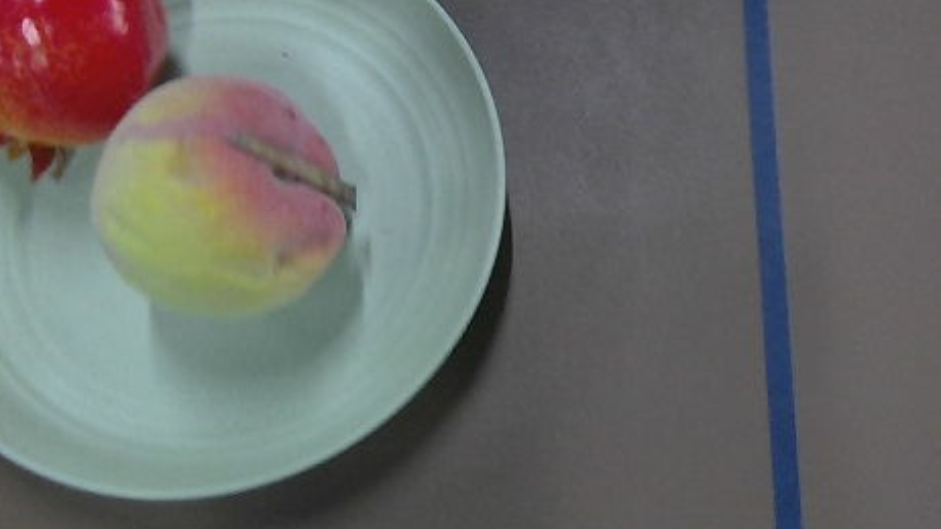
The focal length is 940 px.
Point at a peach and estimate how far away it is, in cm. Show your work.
Position in the image: (218, 202)
Endpoints: (130, 112), (307, 289)
Apparent span = √((307 - 130)² + (289 - 112)²) = 250 px
True span ≈ 7.6 cm
Distance = focal length × true span / apparent span = 940 × 7.6 / 250 = 28.6 cm
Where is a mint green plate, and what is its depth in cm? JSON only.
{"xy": [113, 395], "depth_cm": 34.2}
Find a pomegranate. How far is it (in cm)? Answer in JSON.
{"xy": [60, 19], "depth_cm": 29.8}
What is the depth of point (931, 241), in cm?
36.3
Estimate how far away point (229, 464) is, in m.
0.34
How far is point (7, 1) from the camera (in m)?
0.29
